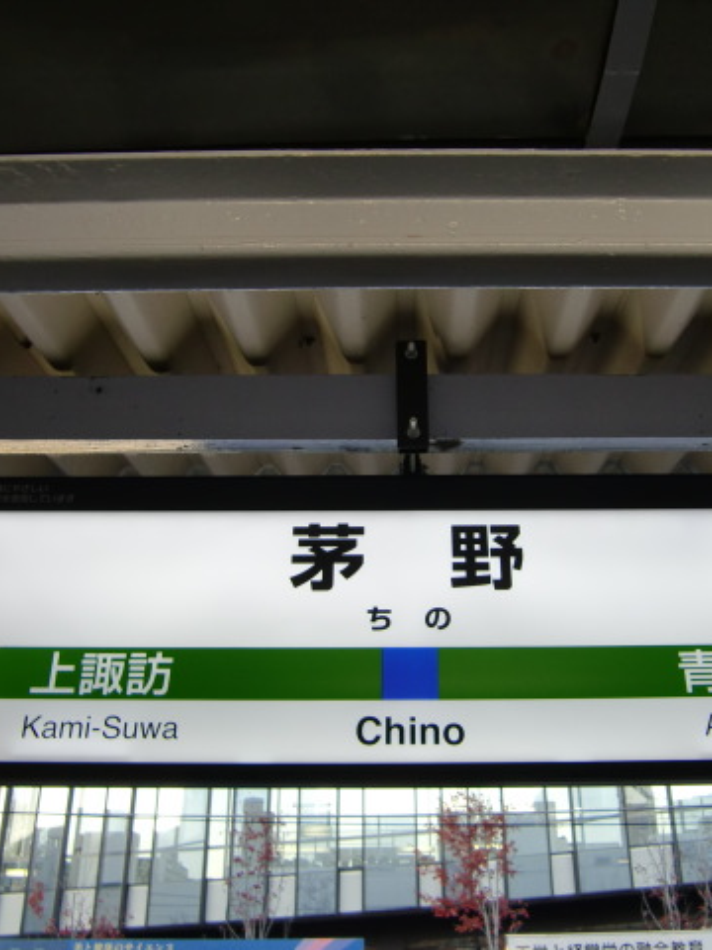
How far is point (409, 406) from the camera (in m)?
1.95
